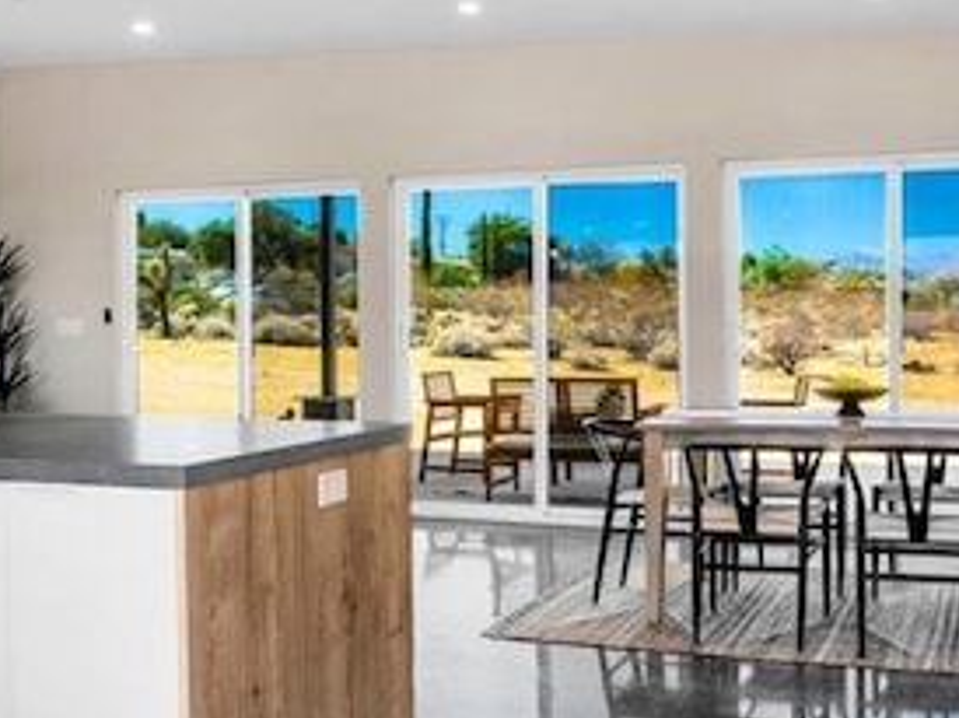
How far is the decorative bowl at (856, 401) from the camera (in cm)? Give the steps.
Endpoints: (817, 393), (886, 388)
True size ≈ 26.9 cm
Size in the image = √((886 − 817)² + (393 − 388)²) = 69 px
Focal length ≈ 1240 px
Distance from the camera = focal length × true size / size in the image = 1240 × 26.9 / 69 = 483.4 cm
